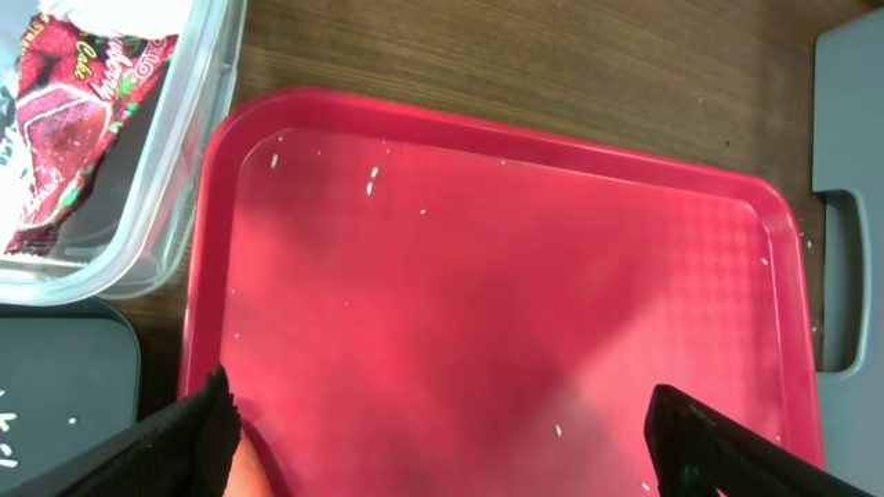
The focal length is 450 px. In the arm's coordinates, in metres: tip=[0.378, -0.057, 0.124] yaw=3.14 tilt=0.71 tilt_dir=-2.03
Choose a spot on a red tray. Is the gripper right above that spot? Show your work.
Red tray: at (467, 274)
Going straight down, the gripper lands at: (342, 361)
Offset right in the picture ≈ 0.067 m
Offset up in the picture ≈ 0.047 m
Picture right, in the arm's axes = (cos(yaw), sin(yaw)) = (cos(3.14), sin(3.14)) = (-1.000, 0.002)
Picture up, in the arm's axes = (-sin(yaw), cos(yaw)) = (-0.002, -1.000)
Move = offset right * picture right + offset up * picture up = 0.067 * (-1.000, 0.002) + 0.047 * (-0.002, -1.000) = (-0.067, -0.047) m
Goal = tip + move = (0.378, -0.057) + (-0.067, -0.047) = (0.311, -0.104) m
Length of the move = sqrt((-0.067)^2 + (-0.047)^2) = 0.082 m
Lined up (within 0.02 m)? 0.082 >= 0.02, so no
